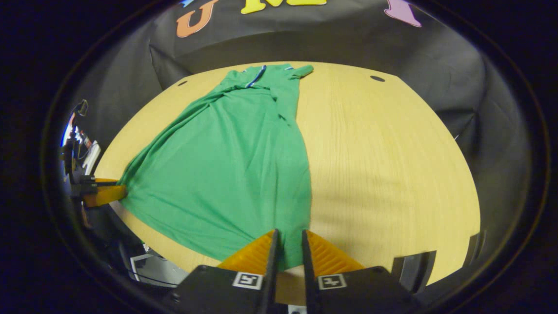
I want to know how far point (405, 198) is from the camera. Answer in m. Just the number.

0.142

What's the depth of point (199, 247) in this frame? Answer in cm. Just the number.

13.1

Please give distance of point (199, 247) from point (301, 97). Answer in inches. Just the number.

13.6

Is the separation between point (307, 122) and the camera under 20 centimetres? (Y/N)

N.

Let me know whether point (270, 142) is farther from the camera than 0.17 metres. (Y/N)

Y.

